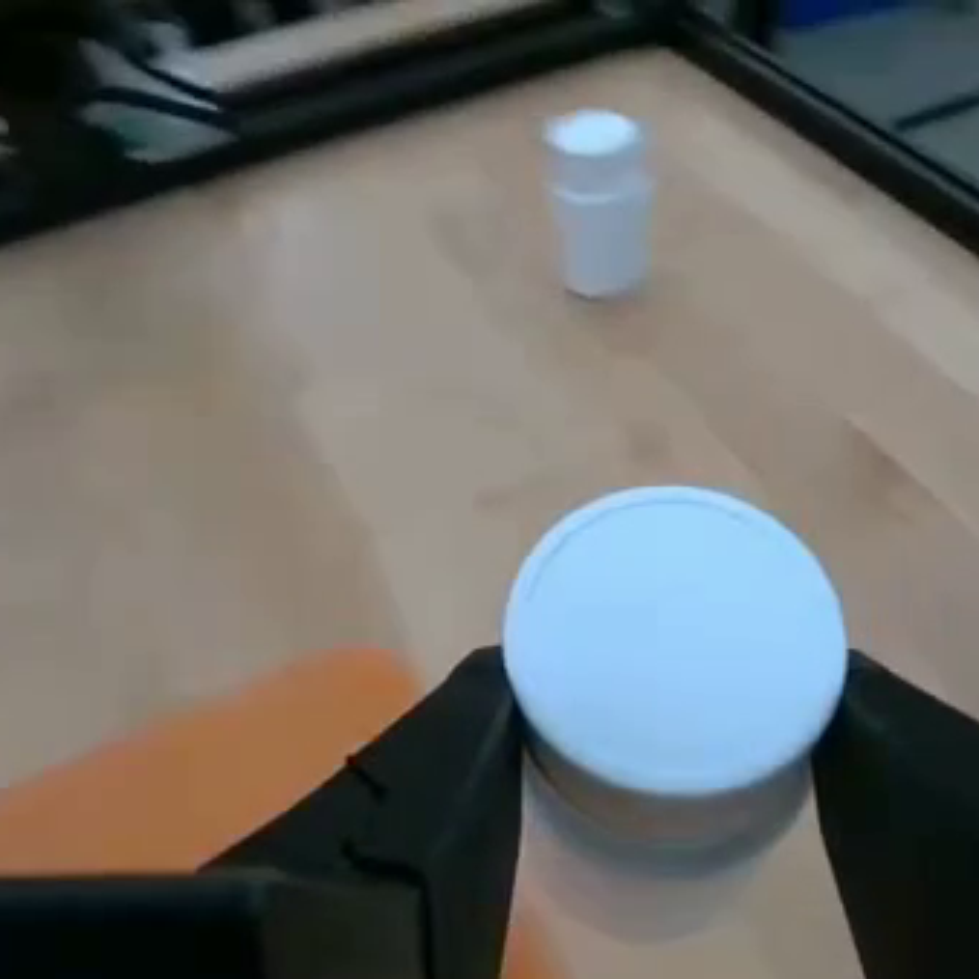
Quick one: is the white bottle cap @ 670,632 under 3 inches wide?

yes

